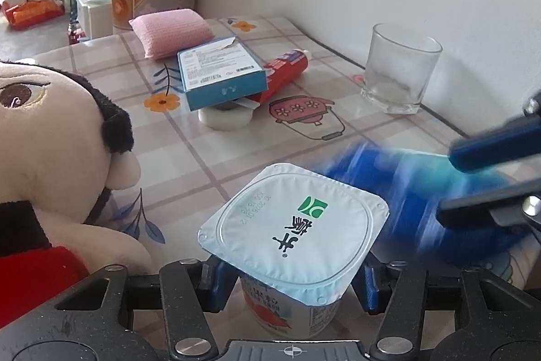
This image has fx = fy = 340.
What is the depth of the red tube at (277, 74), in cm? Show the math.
Real span ≈ 3.0 cm
Edges: (268, 62), (286, 86)
Apparent span = sqrt((286 - 268)^2 + (86 - 62)^2) = 30 px
Distance from the camera = focal length * real span / apparent span = 340 * 3.0 / 30 = 34.0 cm
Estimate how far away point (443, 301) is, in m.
0.089
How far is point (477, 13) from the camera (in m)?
0.298
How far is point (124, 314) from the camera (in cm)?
7.3
